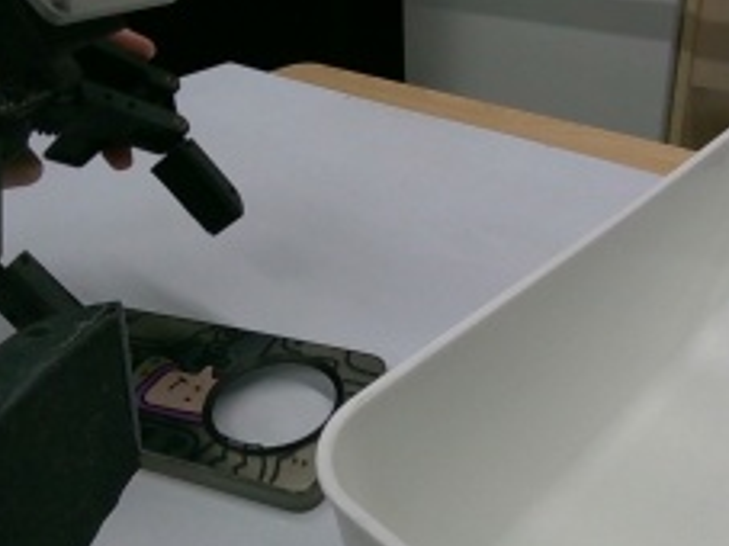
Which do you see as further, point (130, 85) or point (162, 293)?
point (162, 293)

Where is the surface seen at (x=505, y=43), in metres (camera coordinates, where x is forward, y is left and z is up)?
(1.719, -0.353, 0.571)

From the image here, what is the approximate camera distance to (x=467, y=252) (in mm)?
381

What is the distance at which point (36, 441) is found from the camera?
0.070 meters

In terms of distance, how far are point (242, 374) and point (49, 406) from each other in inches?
8.94

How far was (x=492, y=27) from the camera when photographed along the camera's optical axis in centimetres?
172.2

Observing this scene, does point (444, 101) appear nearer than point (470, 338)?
No

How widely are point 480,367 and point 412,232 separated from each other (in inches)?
9.15

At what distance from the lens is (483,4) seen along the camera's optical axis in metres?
1.715

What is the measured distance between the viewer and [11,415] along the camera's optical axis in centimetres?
6.6

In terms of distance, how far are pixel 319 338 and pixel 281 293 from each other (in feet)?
0.154

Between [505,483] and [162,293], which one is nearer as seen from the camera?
[505,483]

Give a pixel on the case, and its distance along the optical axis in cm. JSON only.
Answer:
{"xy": [171, 383], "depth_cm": 29.4}

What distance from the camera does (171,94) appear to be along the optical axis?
0.314 m

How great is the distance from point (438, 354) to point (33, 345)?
0.334 feet

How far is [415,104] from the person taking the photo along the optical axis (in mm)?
649

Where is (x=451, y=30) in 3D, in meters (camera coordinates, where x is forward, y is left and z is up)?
(1.823, -0.229, 0.636)

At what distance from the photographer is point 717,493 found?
22.6 centimetres
